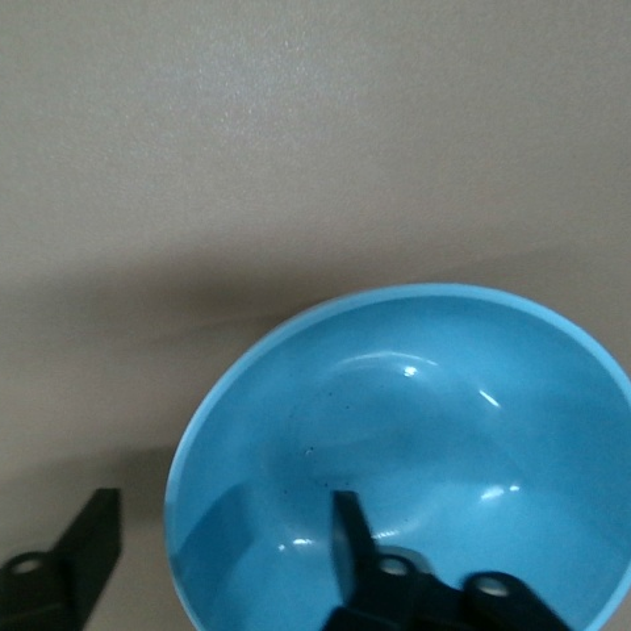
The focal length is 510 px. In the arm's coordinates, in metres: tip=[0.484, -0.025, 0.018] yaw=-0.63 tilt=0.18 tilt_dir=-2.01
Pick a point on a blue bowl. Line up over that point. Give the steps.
Blue bowl: pixel (488, 434)
Going straight down, the gripper lands at: (225, 513)
Error right in the image ≈ 0.088 m
Error up in the image ≈ 0.020 m
Image right, in the arm's axes = (cos(yaw), sin(yaw)) = (cos(-0.63), sin(-0.63)) = (0.808, -0.589)
Image up, in the arm's axes = (-sin(yaw), cos(yaw)) = (0.589, 0.808)
Move = error right × image right + error up × image up = 0.088 × (0.808, -0.589) + 0.020 × (0.589, 0.808) = (0.083, -0.036) m
New position = tip + move = (0.484, -0.025) + (0.083, -0.036) = (0.567, -0.061) m
Length of the move = √(0.083² + (-0.036)²) = 0.090 m
Lined up already (within 0.02 m)? 0.090 ≥ 0.02, so no
